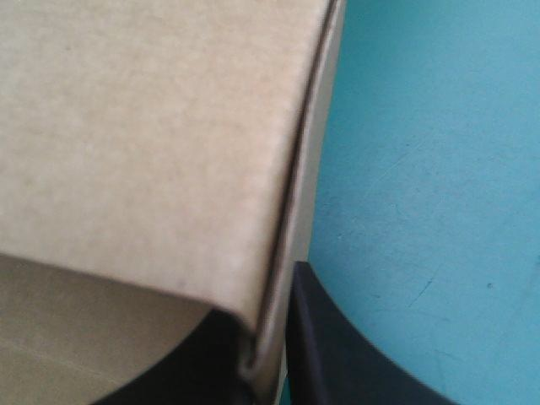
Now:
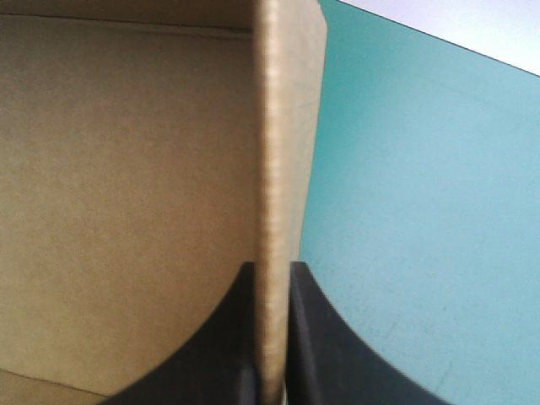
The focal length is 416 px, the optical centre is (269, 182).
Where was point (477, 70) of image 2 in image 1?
out of view
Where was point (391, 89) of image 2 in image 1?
out of view
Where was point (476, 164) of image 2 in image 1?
out of view
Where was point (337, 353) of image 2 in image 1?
on the gripper
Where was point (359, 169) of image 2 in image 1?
out of view
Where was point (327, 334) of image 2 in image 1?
on the gripper
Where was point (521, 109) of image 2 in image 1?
out of view
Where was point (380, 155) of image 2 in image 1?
out of view
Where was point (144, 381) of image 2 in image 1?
on the gripper
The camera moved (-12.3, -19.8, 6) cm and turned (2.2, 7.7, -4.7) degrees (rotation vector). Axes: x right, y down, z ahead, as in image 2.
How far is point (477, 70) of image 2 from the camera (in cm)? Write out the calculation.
In image 1: out of view, so can't triangulate
Depth by eye ~ 40.4 cm
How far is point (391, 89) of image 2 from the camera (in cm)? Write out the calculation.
In image 1: out of view, so can't triangulate
Depth by eye ~ 40.5 cm
